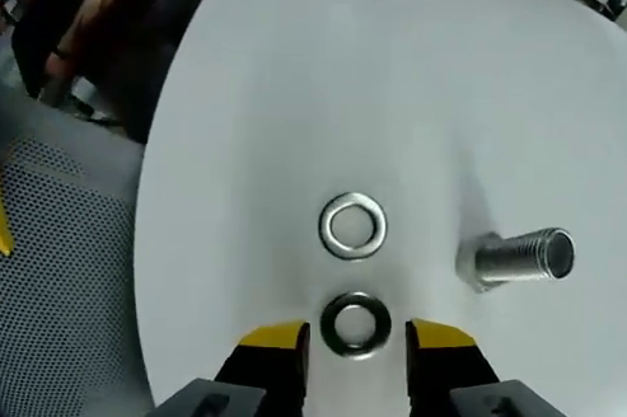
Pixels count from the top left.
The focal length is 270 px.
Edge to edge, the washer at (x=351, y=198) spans 3.5 cm.
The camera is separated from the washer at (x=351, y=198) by 14.5 cm.
